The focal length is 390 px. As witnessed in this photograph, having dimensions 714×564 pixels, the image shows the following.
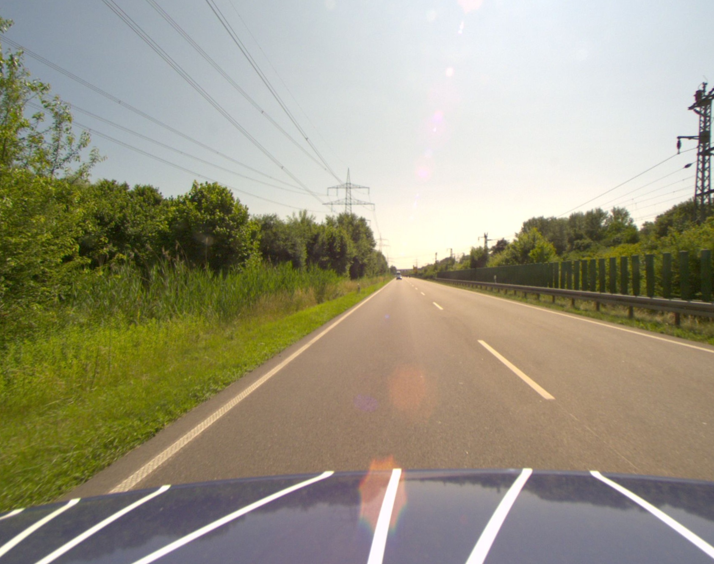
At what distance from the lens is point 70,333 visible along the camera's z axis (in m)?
9.42

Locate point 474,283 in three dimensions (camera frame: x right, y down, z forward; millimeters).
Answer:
(10940, 179, 34742)

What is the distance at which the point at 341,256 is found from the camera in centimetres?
4206

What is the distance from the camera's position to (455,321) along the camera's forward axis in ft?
41.8

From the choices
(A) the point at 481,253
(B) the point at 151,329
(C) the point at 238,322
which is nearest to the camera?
(B) the point at 151,329

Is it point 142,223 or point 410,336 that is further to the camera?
point 142,223

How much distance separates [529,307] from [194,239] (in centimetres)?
1478

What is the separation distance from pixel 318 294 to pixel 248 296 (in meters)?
7.69

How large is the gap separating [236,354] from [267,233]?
1685 cm

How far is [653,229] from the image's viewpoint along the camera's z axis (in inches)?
2607

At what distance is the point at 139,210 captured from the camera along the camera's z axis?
2408cm

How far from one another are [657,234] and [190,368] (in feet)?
225

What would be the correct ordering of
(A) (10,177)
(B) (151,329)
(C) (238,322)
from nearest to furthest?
1. (A) (10,177)
2. (B) (151,329)
3. (C) (238,322)

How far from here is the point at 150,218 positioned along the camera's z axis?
25.4 m

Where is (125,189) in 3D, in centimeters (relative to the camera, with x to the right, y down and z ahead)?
(-1746, -704, 3142)

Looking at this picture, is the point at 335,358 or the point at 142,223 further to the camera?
the point at 142,223

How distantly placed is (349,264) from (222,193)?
97.3ft

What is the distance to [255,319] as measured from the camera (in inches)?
517

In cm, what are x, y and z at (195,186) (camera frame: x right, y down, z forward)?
(-715, -427, 1815)

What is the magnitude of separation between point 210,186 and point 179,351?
11.0 metres

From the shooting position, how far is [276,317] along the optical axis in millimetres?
14363

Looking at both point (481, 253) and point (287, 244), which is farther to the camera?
point (481, 253)

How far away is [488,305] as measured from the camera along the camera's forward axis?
18.1 m
